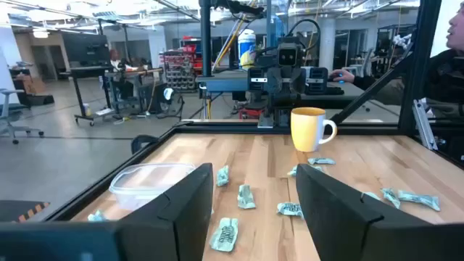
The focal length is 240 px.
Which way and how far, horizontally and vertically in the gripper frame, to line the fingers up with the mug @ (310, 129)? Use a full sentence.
To center the mug @ (310, 129) on the tool axis, the gripper moves 14.2 centimeters to the right and 9.9 centimeters down.
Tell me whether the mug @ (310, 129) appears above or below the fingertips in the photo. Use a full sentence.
The mug @ (310, 129) appears above the fingertips in the photo.
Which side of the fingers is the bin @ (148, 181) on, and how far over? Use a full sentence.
The left-right offset of the bin @ (148, 181) with respect to the end effector is 15.7 centimeters to the left.
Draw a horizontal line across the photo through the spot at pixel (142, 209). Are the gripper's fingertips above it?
Yes.
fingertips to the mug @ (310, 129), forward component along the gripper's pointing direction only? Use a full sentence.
Along the tool axis, the mug @ (310, 129) sits beyond the tool tip by 35.0 centimeters.
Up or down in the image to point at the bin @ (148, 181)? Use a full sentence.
In the wrist camera frame, the gripper points at the bin @ (148, 181) by going down.
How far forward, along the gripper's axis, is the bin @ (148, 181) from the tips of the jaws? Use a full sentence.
Counting only the direction the gripper points, the bin @ (148, 181) is ahead of the jaw tips by 25.2 centimeters.
